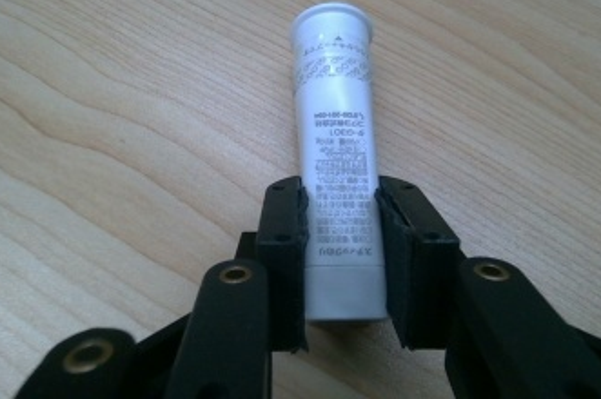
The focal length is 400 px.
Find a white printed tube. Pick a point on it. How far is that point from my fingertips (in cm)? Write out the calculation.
Where the fingertips would meet: pixel (337, 204), depth: about 11.2 cm
White printed tube: pixel (345, 289), depth: about 7.8 cm
Forward = object depth - fingertip depth = 7.8 - 11.2 = -3.4 cm
Right of the fingertips: about -0.1 cm
Down from the fingertips: about 1.5 cm
Total distance = sqrt(forward^2 + right^2 + down^2) = sqrt((-3.4)^2 + (-0.1)^2 + 1.5^2) = 3.7 cm
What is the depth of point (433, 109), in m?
0.134
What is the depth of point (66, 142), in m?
0.122
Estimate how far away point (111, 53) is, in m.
0.137
